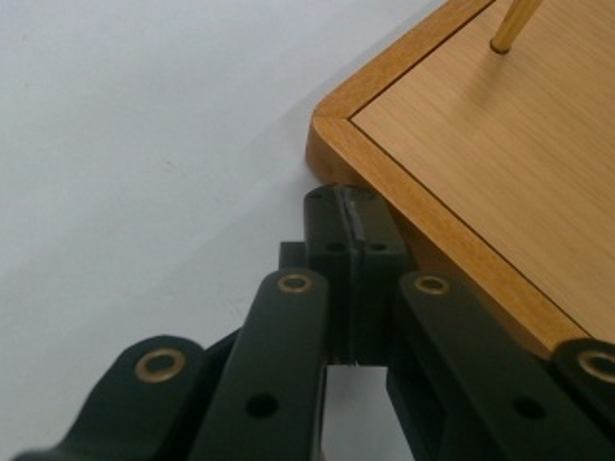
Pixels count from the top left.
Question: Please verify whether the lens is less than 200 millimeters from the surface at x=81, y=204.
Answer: yes

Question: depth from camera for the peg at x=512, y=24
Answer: ~113 millimeters

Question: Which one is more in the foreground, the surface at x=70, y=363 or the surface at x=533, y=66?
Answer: the surface at x=70, y=363

